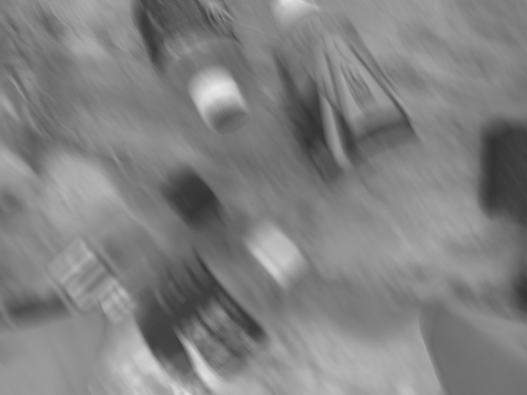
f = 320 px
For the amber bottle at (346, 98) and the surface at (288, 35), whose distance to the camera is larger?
the surface at (288, 35)
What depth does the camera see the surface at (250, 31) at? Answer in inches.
10.3 in
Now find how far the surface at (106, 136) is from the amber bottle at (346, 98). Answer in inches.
7.0 in
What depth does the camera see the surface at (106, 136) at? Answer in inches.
9.6 in
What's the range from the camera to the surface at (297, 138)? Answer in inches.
9.5 in
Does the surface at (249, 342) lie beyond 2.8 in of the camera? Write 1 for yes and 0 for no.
1
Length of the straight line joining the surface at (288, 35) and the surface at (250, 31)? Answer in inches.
2.1 in
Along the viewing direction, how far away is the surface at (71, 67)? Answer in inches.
10.2 in
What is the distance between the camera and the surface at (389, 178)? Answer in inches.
9.1 in
